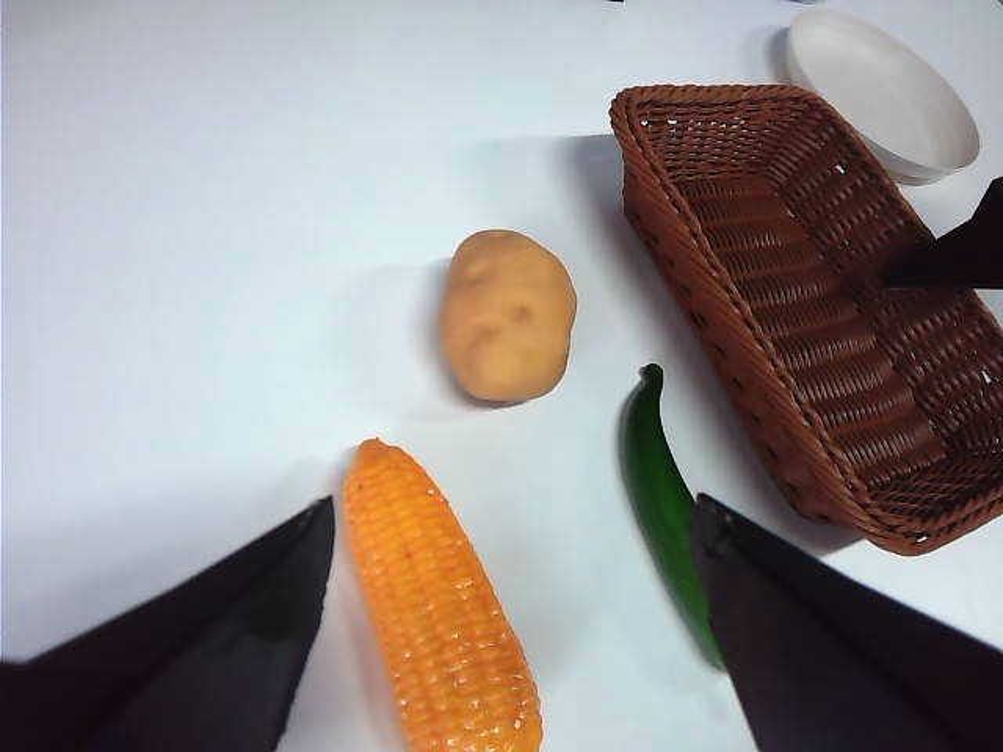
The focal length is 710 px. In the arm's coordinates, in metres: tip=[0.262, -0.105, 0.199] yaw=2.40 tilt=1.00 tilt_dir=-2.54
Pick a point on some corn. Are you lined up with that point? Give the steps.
Corn: at (441, 602)
Where the gripper would land if it went straight down: (385, 677)
Offset right in the picture ≈ 0.014 m
Offset up in the picture ≈ 0.021 m
Picture right, in the arm's axes = (cos(yaw), sin(yaw)) = (cos(2.40), sin(2.40)) = (-0.737, 0.675)
Picture up, in the arm's axes = (-sin(yaw), cos(yaw)) = (-0.675, -0.737)
Move = offset right · picture right + offset up · picture up = 0.014 · (-0.737, 0.675) + 0.021 · (-0.675, -0.737) = (-0.024, -0.006) m
Target = tip + move = (0.262, -0.105) + (-0.024, -0.006) = (0.238, -0.111) m
Distance to move = √((-0.024)² + (-0.006)²) = 0.025 m
Lined up (within 0.02 m)? 0.025 ≥ 0.02, so no
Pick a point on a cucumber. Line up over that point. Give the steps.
Cucumber: at (666, 508)
Where the gripper would land if it went straight down: (385, 677)
Offset right in the picture ≈ 0.125 m
Offset up in the picture ≈ 0.083 m
Picture right, in the arm's axes = (cos(yaw), sin(yaw)) = (cos(2.40), sin(2.40)) = (-0.737, 0.675)
Picture up, in the arm's axes = (-sin(yaw), cos(yaw)) = (-0.675, -0.737)
Move = offset right · picture right + offset up · picture up = 0.125 · (-0.737, 0.675) + 0.083 · (-0.675, -0.737) = (-0.148, 0.023) m
Target = tip + move = (0.262, -0.105) + (-0.148, 0.023) = (0.114, -0.082) m
Distance to move = √((-0.148)² + 0.023²) = 0.150 m
Already lined up (within 0.02 m)? 0.150 ≥ 0.02, so no
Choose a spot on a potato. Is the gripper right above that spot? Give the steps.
Potato: at (505, 314)
Where the gripper would land if it went straight down: (385, 677)
Offset right in the picture ≈ 0.033 m
Offset up in the picture ≈ 0.143 m
Picture right, in the arm's axes = (cos(yaw), sin(yaw)) = (cos(2.40), sin(2.40)) = (-0.737, 0.675)
Picture up, in the arm's axes = (-sin(yaw), cos(yaw)) = (-0.675, -0.737)
Move = offset right · picture right + offset up · picture up = 0.033 · (-0.737, 0.675) + 0.143 · (-0.675, -0.737) = (-0.121, -0.083) m
Target = tip + move = (0.262, -0.105) + (-0.121, -0.083) = (0.141, -0.188) m
Distance to move = √((-0.121)² + (-0.083)²) = 0.147 m
Lined up (within 0.02 m)? 0.147 ≥ 0.02, so no
